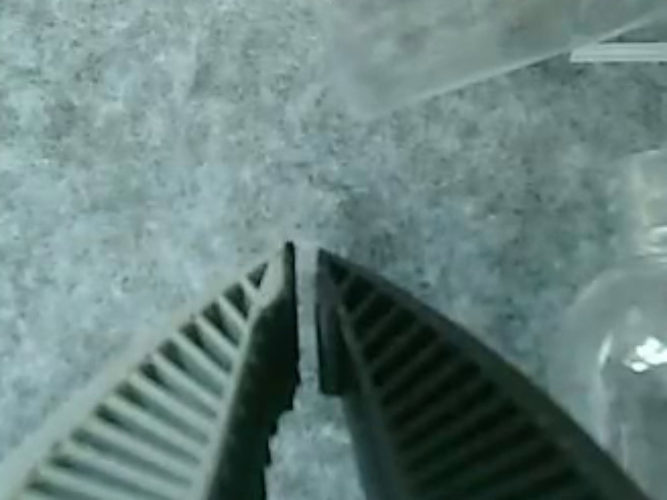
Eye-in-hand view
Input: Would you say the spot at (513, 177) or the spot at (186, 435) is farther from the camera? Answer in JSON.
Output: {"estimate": "spot at (513, 177)"}
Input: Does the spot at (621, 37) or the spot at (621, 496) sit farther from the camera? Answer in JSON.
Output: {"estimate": "spot at (621, 37)"}
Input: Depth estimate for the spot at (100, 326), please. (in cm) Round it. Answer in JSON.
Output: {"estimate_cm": 18}
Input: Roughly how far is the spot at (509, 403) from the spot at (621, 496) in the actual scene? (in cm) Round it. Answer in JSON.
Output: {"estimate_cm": 2}
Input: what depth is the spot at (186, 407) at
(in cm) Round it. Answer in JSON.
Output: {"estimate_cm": 11}
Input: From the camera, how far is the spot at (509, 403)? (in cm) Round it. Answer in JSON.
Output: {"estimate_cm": 10}
